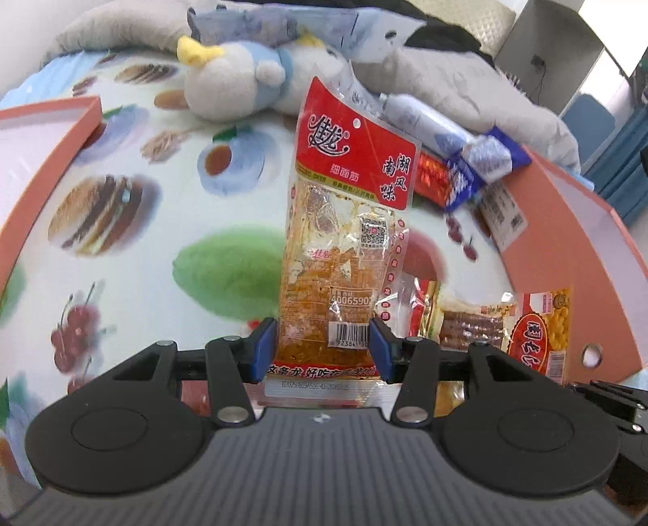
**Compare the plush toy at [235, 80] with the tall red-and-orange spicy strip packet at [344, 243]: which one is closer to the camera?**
The tall red-and-orange spicy strip packet.

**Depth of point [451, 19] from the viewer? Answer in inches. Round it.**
51 in.

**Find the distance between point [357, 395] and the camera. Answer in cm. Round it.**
It's roughly 16 cm from the lens.

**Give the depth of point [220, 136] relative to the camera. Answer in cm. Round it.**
About 31 cm from the camera.

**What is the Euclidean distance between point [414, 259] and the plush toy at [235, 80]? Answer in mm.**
About 256 mm.

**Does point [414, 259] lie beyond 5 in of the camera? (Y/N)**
Y

